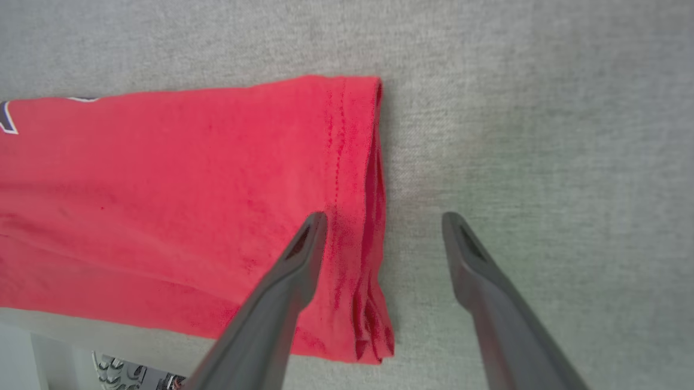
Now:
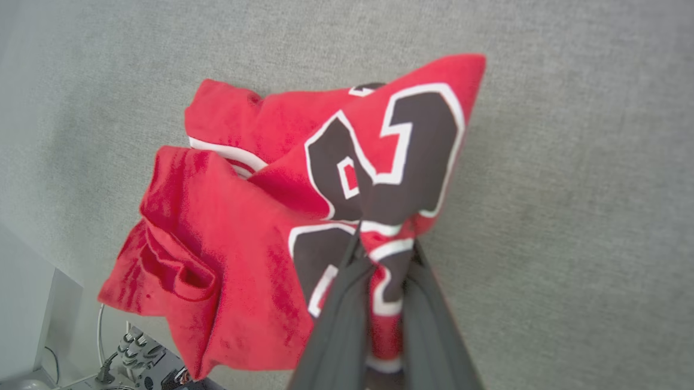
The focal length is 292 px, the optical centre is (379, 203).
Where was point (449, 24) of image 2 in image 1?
out of view
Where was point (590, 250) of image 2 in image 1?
[395, 45]
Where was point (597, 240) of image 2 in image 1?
[398, 29]
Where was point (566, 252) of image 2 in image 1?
[369, 59]
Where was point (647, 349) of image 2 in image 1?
[495, 140]
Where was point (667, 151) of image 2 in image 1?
out of view
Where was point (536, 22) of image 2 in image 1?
out of view
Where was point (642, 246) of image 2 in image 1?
[449, 15]
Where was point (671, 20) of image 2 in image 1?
out of view
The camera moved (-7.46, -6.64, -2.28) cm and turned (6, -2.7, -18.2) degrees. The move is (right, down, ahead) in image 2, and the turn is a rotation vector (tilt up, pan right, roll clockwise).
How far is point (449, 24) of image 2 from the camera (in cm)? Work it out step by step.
Match in image 1: out of view, so can't triangulate
Depth by eye ≈ 16.9 cm
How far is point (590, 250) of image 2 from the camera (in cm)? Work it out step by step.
Match in image 1: (395, 45)
Lens distortion: small
With the camera's turn undone = (395, 45) rotated by (-6, 2.7, 18.2) degrees = (450, 95)
Parallax in y = 95 - 250 = -155 px
Pixels from centre = 95 - 203 = -108 px
Depth = (focal length × move down - pixels from centre × move ahead) / parallax = (292 × (-6.64) - (-108) × (-2.28)) / (-155) = (-1938.88 - 246.24) / (-155) = -2185.12 / (-155) = 14.1 cm
